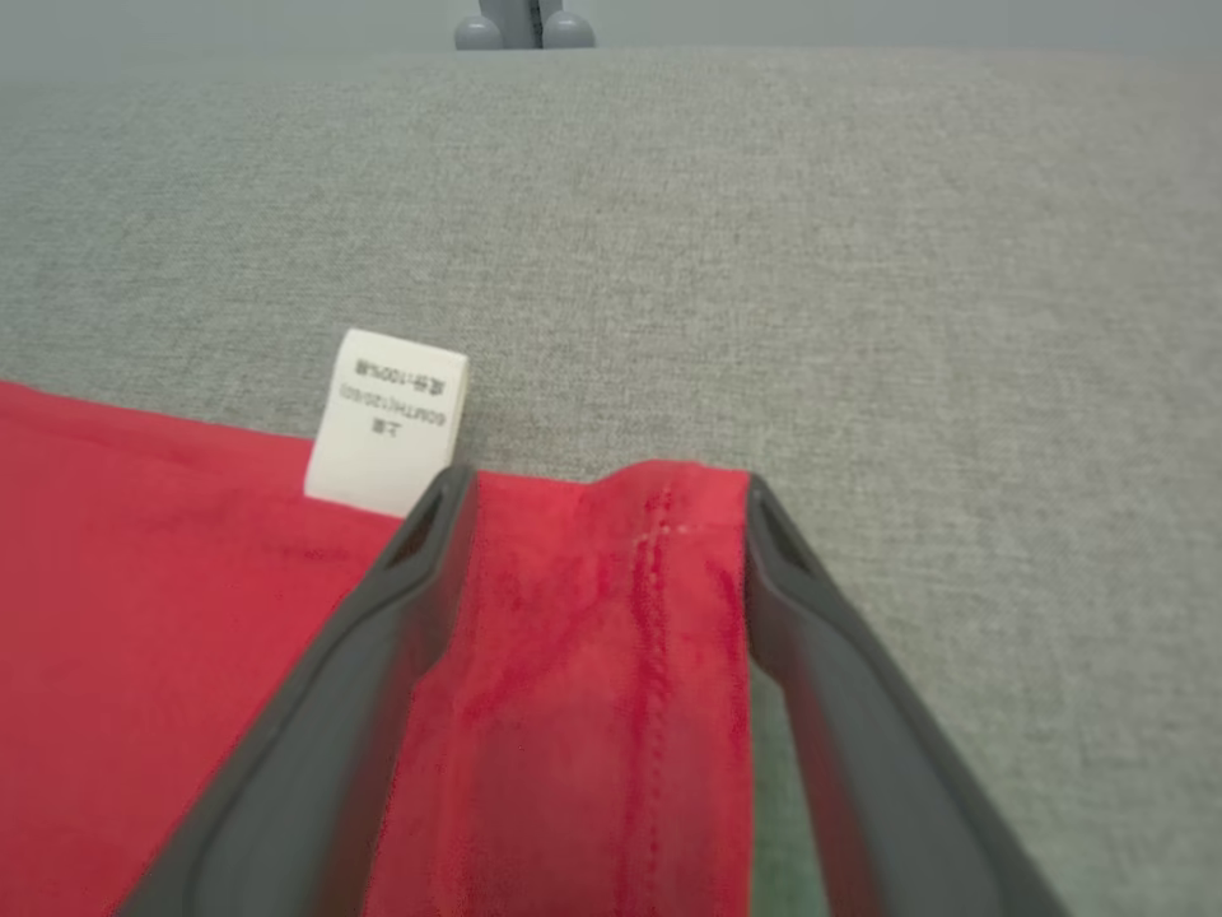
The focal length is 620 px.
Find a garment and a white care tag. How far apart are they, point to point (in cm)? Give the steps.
Garment: at (75, 568), depth ≈ 11.4 cm
White care tag: at (386, 437), depth ≈ 10.7 cm
Gap across the image ≈ 6.7 cm
Depth gap = 11.4 − 10.7 = 0.7 cm
Distance = √(gap across the image² + depth gap²) = √(6.7² + 0.7²) = 6.7 cm
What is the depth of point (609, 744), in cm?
9.0
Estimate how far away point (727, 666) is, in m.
0.087
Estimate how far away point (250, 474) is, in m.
0.118
